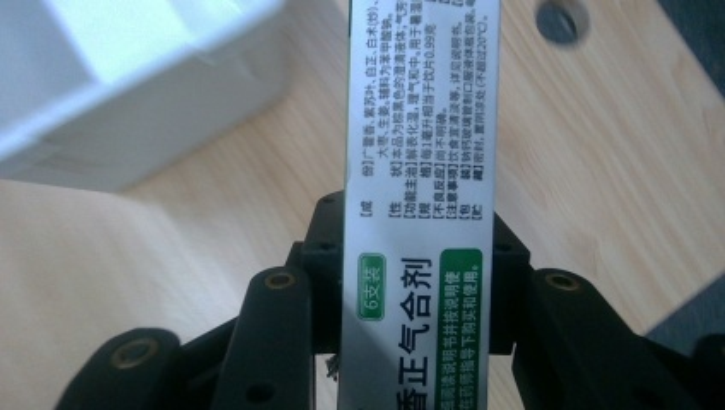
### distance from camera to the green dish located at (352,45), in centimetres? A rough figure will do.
I can't see the green dish here.

### Guess how far the point at (233,183) is from the lens. I need it in centimetres. A rough figure will do.
Approximately 28 cm

### Can you see a carton?
Yes

### In three-dimensional space, how far apart are the point at (424,40) and the point at (188,356), in centimetres? A rough figure will do.
Approximately 7 cm

